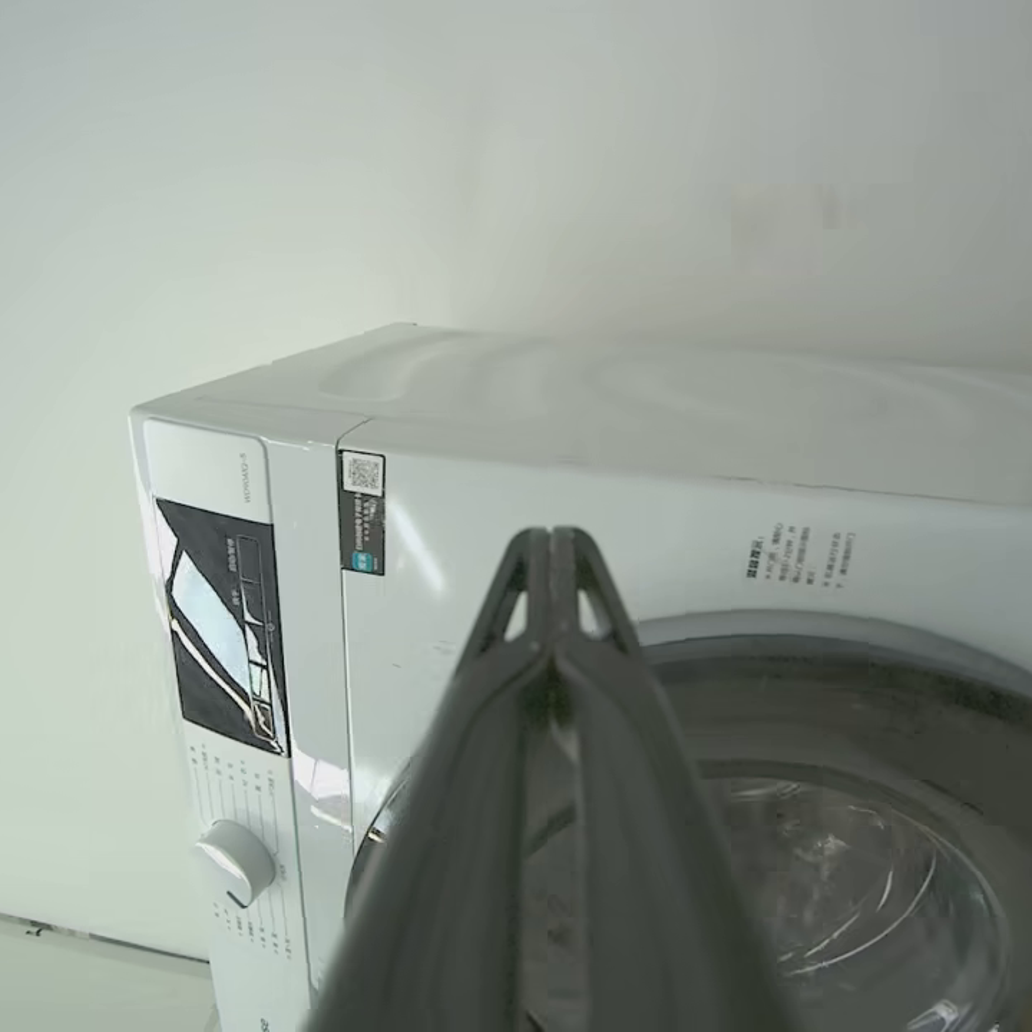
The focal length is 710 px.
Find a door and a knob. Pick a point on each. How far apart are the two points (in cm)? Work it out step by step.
Door: at (922, 715), depth ≈ 31.5 cm
Knob: at (231, 862), depth ≈ 45.8 cm
Gap in the image plane ≈ 40.2 cm
Depth gap = 45.8 - 31.5 = 14.3 cm
Distance = sqrt(gap in the image plane^2 + depth gap^2) = sqrt(40.2^2 + 14.3^2) = 42.7 cm
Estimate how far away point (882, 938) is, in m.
0.480
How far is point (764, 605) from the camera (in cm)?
34.9
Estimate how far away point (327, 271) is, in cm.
94.9
